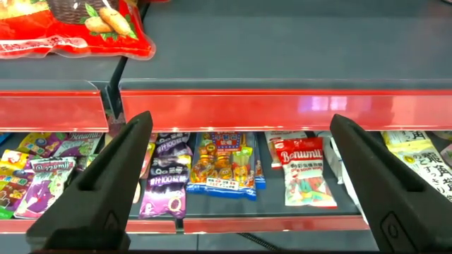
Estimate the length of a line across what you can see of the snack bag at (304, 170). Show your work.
Actual size: about 16.7 cm
Opposite edges: (299, 139), (311, 205)
Size in the image = sqrt((311 - 299)^2 + (205 - 139)^2) = 67 px
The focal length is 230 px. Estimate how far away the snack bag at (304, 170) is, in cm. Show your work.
Distance from the camera = focal length * actual size / size in the image = 230 * 16.7 / 67 = 57.3 cm
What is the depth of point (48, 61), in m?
0.217
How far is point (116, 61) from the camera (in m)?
0.218
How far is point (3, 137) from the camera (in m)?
0.626
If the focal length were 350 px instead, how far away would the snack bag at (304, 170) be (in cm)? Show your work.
Distance from the camera = focal length * actual size / size in the image = 350 * 16.7 / 67 = 87.2 cm
